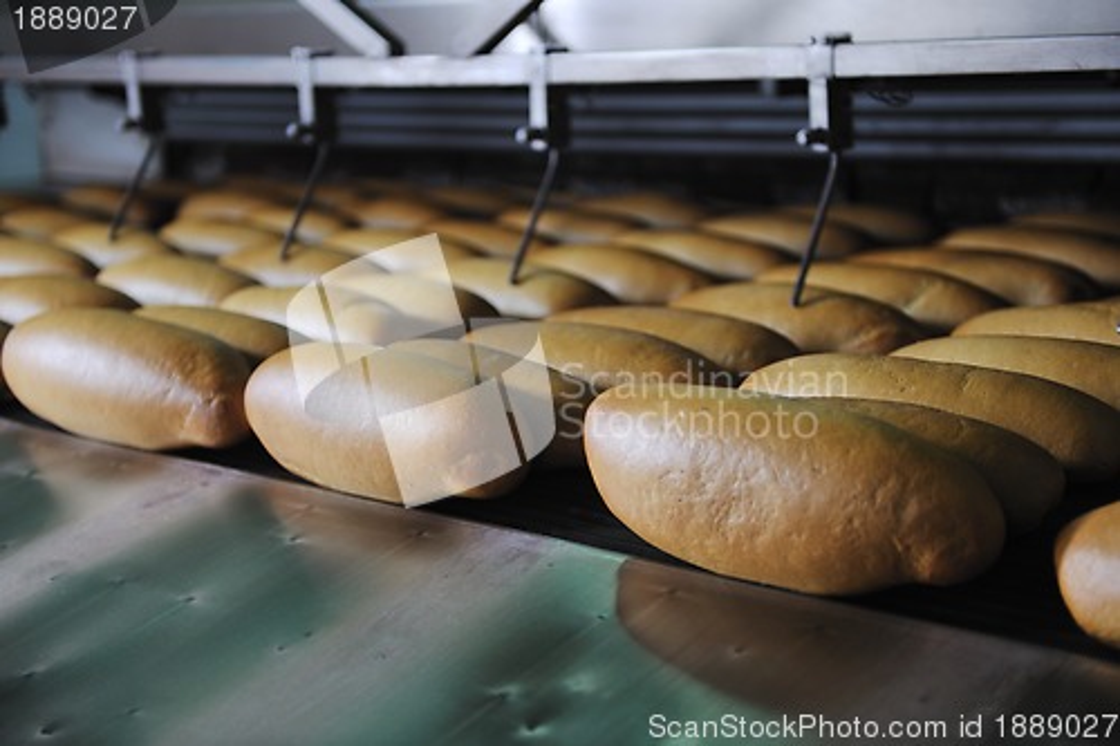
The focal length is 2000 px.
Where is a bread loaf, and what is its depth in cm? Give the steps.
Position in the image: (791, 491)
Edge pixels: (590, 446), (1002, 541)
Span in pixels = sqrt((1002 - 590)^2 + (541 - 446)^2) = 423 px
Actual span ≈ 23.1 cm
Depth = focal length * actual span / span in pixels = 2000 * 23.1 / 423 = 109.2 cm
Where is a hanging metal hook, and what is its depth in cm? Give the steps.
Position in the image: (823, 137)
Edge pixels: (798, 305), (834, 34)
Span in pixels = sqrt((834 - 798)^2 + (305 - 34)^2) = 273 px
Actual span ≈ 20.5 cm
Depth = focal length * actual span / span in pixels = 2000 * 20.5 / 273 = 150.2 cm
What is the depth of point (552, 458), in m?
1.275
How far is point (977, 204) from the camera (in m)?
1.975
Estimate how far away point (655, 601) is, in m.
1.112
